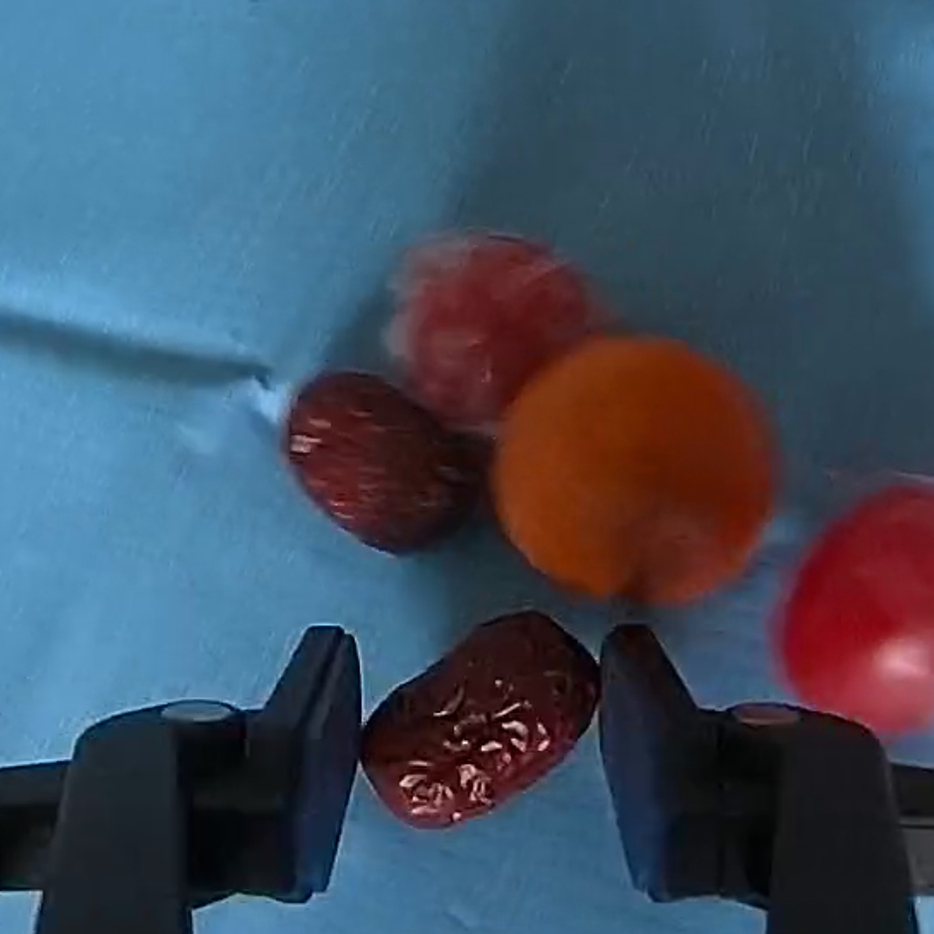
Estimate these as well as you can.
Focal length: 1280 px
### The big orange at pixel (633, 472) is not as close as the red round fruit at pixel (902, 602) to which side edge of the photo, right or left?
right

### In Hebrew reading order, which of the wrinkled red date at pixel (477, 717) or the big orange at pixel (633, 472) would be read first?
the big orange

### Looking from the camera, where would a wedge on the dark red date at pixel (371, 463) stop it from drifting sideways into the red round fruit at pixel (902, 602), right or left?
right

